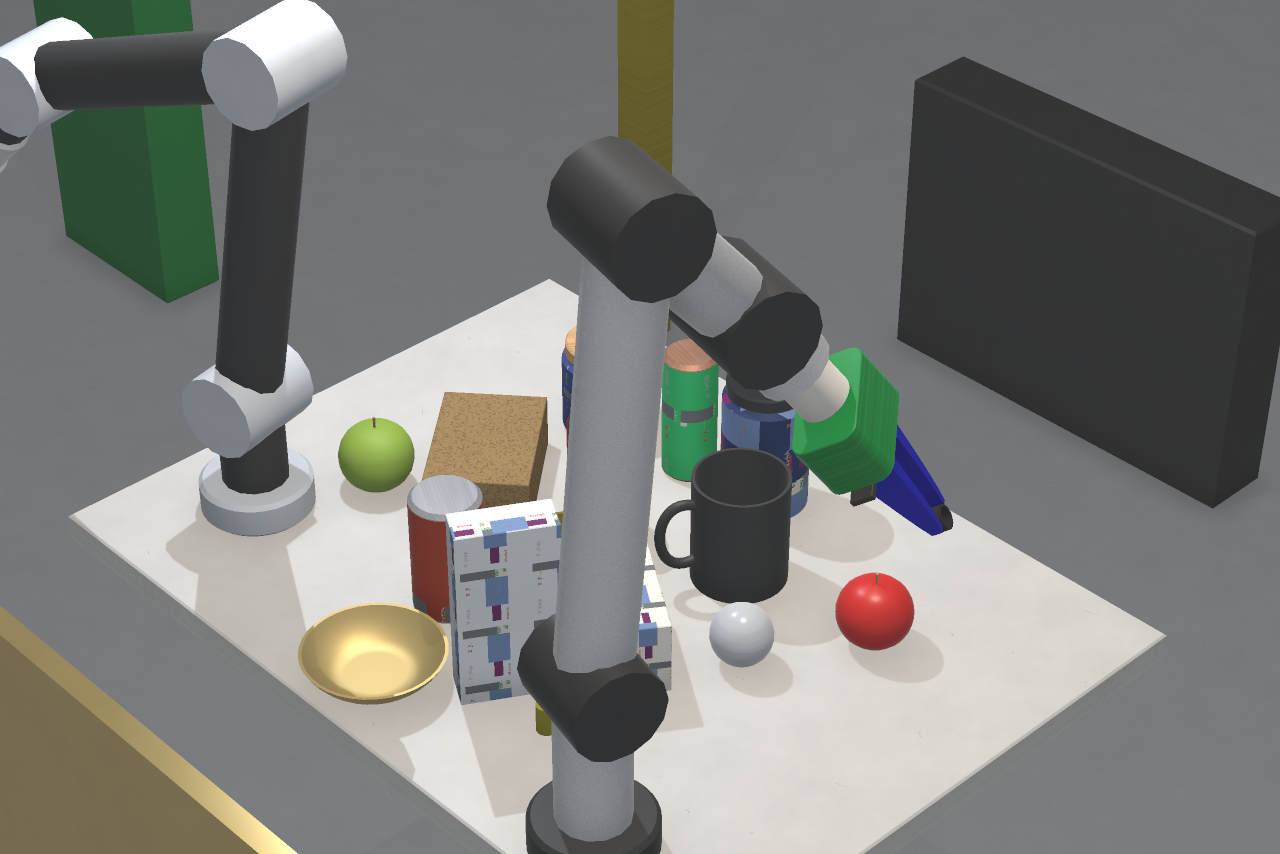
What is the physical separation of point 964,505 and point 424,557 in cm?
135.4

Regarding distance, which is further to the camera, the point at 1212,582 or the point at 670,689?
the point at 1212,582

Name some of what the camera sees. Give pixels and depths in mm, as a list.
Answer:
- bowl [373, 652]: 2360 mm
- can [688, 408]: 2518 mm

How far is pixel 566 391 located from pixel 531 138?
1.816 metres

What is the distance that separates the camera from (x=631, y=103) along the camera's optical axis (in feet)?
12.041

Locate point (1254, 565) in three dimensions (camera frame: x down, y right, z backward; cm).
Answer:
(17.8, 78.9, -345.9)

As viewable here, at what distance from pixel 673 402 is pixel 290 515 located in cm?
37.1

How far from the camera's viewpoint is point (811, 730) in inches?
89.93

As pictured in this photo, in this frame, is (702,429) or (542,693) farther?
(702,429)

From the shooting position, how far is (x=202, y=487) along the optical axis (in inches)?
98.73

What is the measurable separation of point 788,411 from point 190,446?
1.429 m

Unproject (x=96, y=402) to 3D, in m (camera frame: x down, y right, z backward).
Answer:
(-0.034, -0.757, -3.752)

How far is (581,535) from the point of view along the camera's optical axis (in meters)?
1.963

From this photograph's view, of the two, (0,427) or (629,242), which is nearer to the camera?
(629,242)

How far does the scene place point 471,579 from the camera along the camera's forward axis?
2.233 meters

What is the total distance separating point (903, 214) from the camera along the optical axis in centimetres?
417.3

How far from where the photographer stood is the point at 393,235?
4.119 m

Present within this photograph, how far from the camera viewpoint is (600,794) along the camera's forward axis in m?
2.097
